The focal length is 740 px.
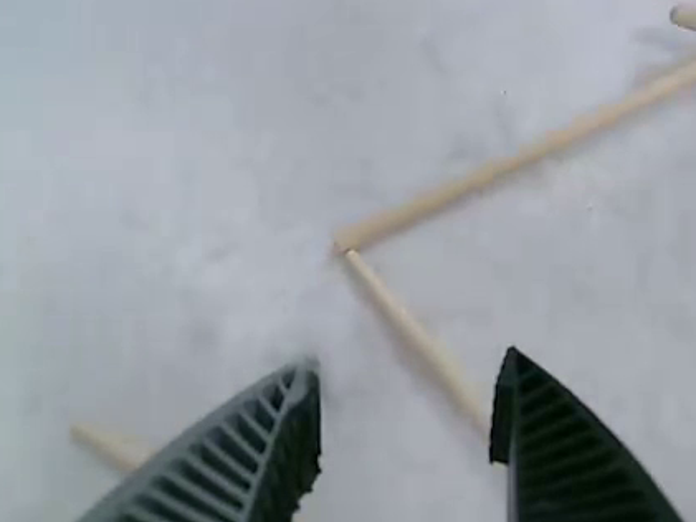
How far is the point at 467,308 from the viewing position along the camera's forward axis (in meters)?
0.185

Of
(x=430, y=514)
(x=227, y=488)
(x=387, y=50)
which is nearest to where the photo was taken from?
(x=227, y=488)

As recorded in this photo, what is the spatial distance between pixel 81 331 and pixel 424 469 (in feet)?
0.336

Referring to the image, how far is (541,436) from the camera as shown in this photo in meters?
0.105

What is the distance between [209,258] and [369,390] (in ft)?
0.195

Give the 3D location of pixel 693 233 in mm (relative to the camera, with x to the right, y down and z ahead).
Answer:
(82, -7, 177)

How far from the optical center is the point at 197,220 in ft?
0.698

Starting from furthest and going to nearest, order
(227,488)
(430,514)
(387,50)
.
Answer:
(387,50)
(430,514)
(227,488)

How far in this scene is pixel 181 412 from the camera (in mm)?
194

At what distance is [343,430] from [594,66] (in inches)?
4.57

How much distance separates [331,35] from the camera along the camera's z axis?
0.735 ft

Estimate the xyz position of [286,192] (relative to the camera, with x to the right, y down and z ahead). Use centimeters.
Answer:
(-1.7, -1.9, 20.9)

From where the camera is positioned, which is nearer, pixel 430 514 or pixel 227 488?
pixel 227 488

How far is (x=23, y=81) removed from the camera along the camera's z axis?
249 mm

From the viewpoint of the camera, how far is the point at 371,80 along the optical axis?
215mm

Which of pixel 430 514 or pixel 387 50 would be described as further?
pixel 387 50

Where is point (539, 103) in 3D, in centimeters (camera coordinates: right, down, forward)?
(5.1, -4.2, 19.8)

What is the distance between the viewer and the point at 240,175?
214mm

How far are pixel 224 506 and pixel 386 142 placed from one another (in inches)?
5.18

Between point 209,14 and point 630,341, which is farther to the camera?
point 209,14

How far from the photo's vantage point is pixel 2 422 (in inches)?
8.13

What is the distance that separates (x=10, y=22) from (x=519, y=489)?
244 millimetres

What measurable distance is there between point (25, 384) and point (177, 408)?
47 millimetres
